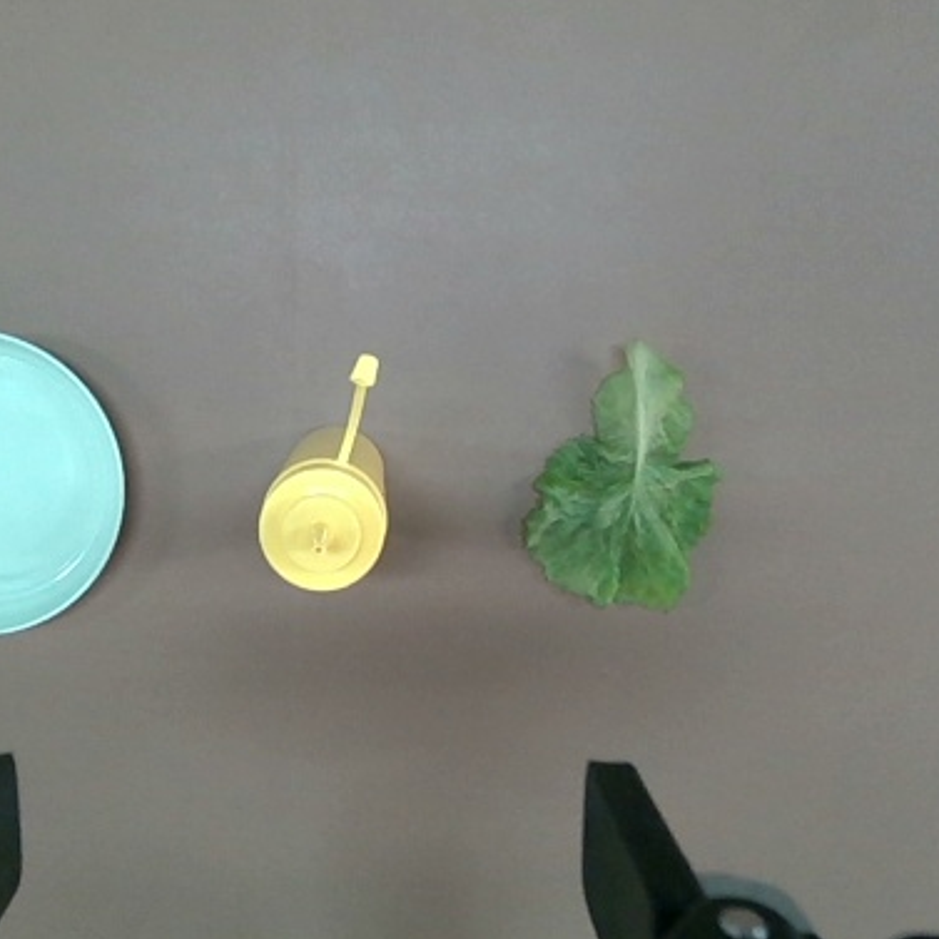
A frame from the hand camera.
the yellow squeeze bottle at pixel (322, 524) axial distance ahead of gripper (inches): 11.7
